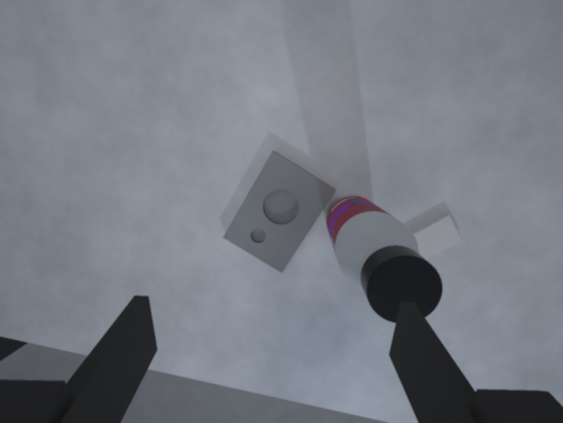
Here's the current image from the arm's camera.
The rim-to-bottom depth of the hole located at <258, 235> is 6 millimetres.
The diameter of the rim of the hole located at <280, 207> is 31 millimetres.
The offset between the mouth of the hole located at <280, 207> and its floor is 7 millimetres.
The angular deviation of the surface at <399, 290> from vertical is 90°.
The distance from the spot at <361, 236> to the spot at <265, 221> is 117 millimetres.
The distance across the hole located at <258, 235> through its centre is 14 millimetres.
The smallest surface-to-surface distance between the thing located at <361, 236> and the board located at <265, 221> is 4 millimetres.
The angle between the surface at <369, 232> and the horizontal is 72°.
